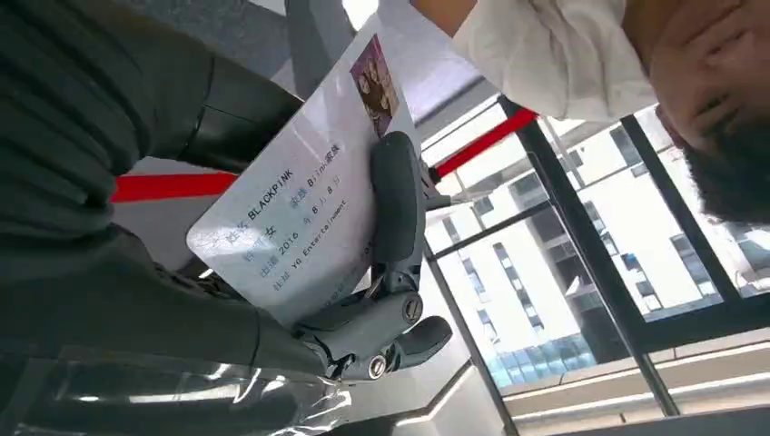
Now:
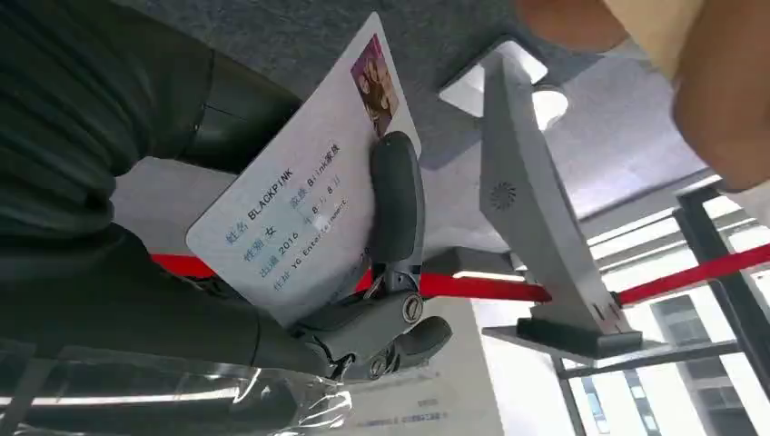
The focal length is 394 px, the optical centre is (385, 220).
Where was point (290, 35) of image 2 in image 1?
out of view
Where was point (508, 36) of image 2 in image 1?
out of view
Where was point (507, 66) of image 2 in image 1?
out of view
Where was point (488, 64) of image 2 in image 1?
out of view
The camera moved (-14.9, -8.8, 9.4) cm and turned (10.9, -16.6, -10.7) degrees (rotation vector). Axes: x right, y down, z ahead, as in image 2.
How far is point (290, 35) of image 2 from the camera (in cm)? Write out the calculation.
Same point in image 1: out of view, so can't triangulate
Depth ≈ 107.1 cm
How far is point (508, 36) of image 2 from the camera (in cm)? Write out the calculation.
Same point in image 1: out of view, so can't triangulate
Depth ≈ 123.9 cm
